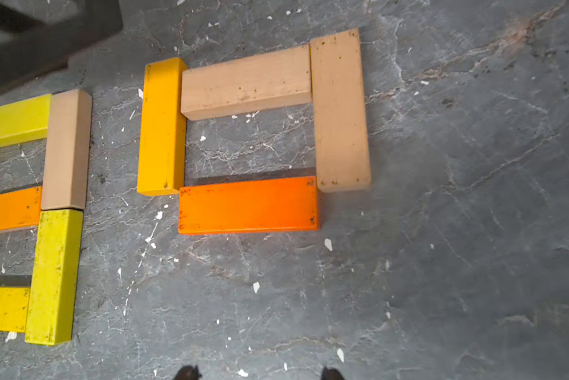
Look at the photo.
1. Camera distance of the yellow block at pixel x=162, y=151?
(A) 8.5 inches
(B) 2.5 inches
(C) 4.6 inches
A
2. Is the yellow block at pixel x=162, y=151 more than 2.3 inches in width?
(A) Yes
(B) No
B
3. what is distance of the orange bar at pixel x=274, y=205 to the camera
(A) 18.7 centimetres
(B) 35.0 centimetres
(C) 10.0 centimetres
A
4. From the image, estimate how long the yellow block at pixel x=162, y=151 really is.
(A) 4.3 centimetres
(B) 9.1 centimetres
B
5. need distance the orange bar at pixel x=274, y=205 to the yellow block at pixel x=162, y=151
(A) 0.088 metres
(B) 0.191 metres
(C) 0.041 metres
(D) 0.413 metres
A
